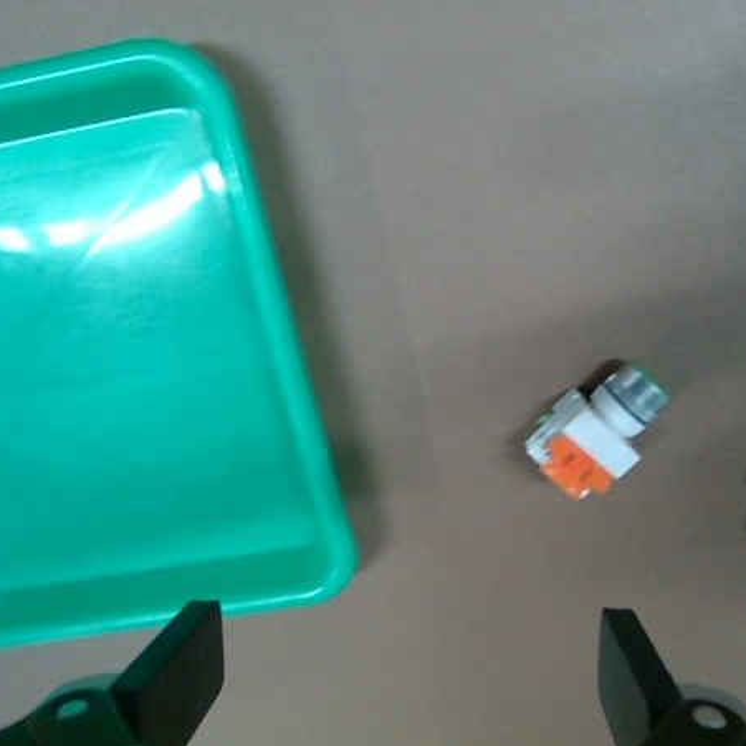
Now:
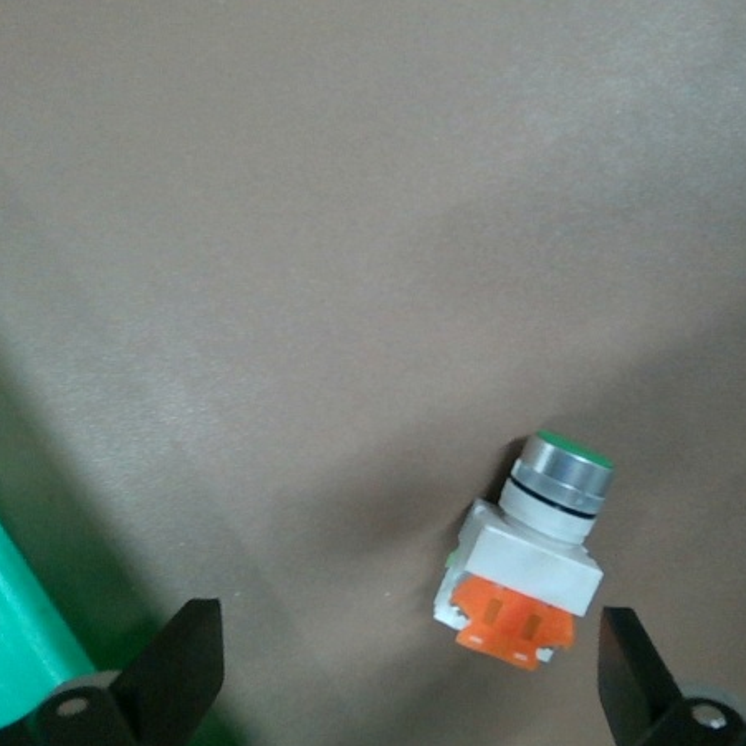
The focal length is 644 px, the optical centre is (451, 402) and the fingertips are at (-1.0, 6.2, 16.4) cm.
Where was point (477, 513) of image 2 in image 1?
[574, 398]
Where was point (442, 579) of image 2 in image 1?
[536, 430]
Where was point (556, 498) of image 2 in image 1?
[630, 407]
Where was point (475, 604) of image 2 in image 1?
[559, 452]
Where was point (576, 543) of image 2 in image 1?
[630, 436]
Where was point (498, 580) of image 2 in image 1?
[578, 443]
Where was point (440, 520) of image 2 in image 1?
[545, 393]
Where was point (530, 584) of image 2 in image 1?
[595, 452]
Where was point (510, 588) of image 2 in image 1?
[583, 450]
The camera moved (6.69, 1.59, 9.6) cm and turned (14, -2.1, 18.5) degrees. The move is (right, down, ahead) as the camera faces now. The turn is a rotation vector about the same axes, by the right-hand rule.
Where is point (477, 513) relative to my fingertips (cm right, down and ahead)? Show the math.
In image 1: (574, 398)
Lens distortion: small
Corrected for the turn = (574, 398) rotated by (-14, 2.1, -18.5) degrees = (619, 512)
Disparity in x = 619 − 477 = 142 px
Pixels from centre = 619 − 451 = 168 px
Depth = (focal length × move right − pixels from centre × move ahead) / disparity = (644 × 6.69 − 168 × 9.6) / 142 = (4308.36 − 1612.8) / 142 = 2695.56 / 142 = 19.0 cm
Right of the camera = (x − centre x) × depth / focal length = (477 − 451) × 19.0 / 644 = 0.8 cm
Down from the camera = (y − centre y) × depth / focal length = (513 − 402) × 19.0 / 644 = 3.3 cm
Offset = (right, down, depth) − fingertips = (0.8, 3.3, 19.0) − (-1.0, 6.2, 16.4) = (1.8, -2.9, 2.6) cm
Is that point where the fingertips would close? no
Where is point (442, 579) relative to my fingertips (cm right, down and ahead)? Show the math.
In image 1: (536, 430)
Lens distortion: small
Corrected for the turn = (536, 430) rotated by (-14, 2.1, -18.5) degrees = (594, 556)
Disparity in x = 594 − 442 = 152 px
Pixels from centre = 594 − 451 = 143 px
Depth = (focal length × move right − pixels from centre × move ahead) / disparity = (644 × 6.69 − 143 × 9.6) / 152 = (4308.36 − 1372.8) / 152 = 2935.56 / 152 = 19.3 cm
Right of the camera = (x − centre x) × depth / focal length = (442 − 451) × 19.3 / 644 = -0.3 cm
Down from the camera = (y − centre y) × depth / focal length = (579 − 402) × 19.3 / 644 = 5.3 cm
Offset = (right, down, depth) − fingertips = (-0.3, 5.3, 19.3) − (-1.0, 6.2, 16.4) = (0.7, -0.9, 2.9) cm
Is that point where the fingertips would close? no
